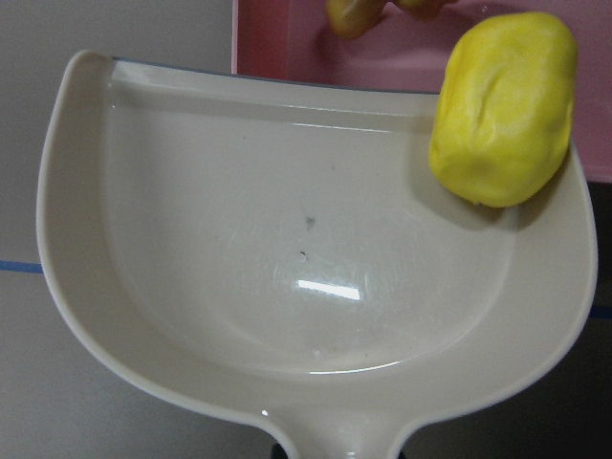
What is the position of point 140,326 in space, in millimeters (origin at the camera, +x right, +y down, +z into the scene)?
(-68, 39, 182)

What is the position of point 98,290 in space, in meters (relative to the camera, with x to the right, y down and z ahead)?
(-0.084, 0.023, 0.180)

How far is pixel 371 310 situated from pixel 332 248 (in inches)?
1.36

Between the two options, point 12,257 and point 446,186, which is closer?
point 446,186

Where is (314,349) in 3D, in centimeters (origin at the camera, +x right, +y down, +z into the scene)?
(0.3, 5.2, 19.6)

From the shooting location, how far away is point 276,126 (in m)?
0.235

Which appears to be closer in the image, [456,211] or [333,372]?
[333,372]

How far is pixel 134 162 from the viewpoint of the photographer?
21.8 centimetres

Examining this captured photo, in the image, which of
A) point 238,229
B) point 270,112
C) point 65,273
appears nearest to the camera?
point 65,273

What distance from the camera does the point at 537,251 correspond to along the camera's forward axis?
0.208 meters

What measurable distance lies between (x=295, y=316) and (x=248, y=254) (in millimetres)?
37

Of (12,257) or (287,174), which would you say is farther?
(12,257)

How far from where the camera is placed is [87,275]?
0.593ft

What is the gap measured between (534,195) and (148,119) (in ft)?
0.644

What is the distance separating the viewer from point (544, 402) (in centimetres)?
38.0

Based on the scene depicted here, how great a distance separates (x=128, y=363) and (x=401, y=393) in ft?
0.317

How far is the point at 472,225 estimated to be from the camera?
0.221 m

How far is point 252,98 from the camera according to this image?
234 millimetres

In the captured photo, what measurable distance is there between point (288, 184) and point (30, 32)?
0.350 metres

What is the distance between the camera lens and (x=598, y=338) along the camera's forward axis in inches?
14.33

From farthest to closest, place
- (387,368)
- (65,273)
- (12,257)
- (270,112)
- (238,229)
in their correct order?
(12,257)
(270,112)
(238,229)
(387,368)
(65,273)

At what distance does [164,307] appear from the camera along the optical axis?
0.650 feet

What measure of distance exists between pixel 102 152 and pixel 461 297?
0.186 meters
